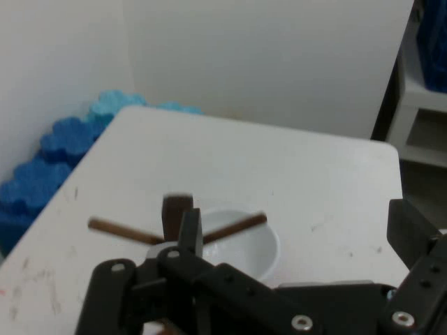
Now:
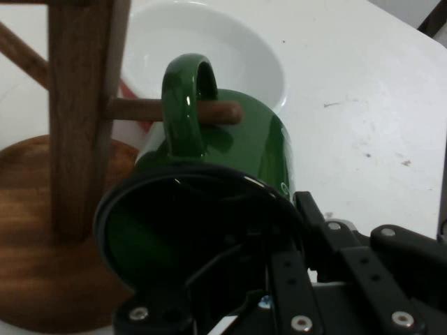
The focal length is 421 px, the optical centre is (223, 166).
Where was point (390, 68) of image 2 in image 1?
[349, 180]
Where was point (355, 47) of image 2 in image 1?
[321, 174]
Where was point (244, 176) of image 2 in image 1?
out of view
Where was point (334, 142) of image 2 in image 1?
[325, 254]
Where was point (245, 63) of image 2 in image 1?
[250, 231]
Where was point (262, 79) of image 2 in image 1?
[263, 240]
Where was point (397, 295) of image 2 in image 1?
on the gripper
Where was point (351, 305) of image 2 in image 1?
out of view
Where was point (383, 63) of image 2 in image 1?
[344, 178]
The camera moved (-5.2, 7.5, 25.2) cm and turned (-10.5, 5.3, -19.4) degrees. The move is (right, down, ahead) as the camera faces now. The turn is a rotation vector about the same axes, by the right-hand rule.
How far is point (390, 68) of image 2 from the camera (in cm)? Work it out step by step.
In image 1: (349, 180)
Lens distortion: small
Without the rotation = (349, 180) rotated by (10.5, -5.3, 19.4) degrees = (310, 138)
Shift in x = 310 − 390 = -80 px
Pixels from centre = 310 − 223 = 87 px
Depth = (focal length × move right − pixels from centre × move ahead) / shift = (421 × (-5.2) − 87 × 25.2) / (-80) = (-2189.2 − 2192.4) / (-80) = -4381.6 / (-80) = 54.8 cm
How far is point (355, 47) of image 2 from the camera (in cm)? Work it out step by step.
In image 1: (321, 174)
Lens distortion: small
Without the rotation = (321, 174) rotated by (10.5, -5.3, 19.4) degrees = (287, 124)
Shift in y = 124 − 47 = 77 px
Pixels from centre = 124 − 166 = -42 px
Depth = (focal length × move down − pixels from centre × move ahead) / shift = (421 × 7.5 − (-42) × 25.2) / 77 = (3157.5 − (-1058.4)) / 77 = 4215.9 / 77 = 54.8 cm
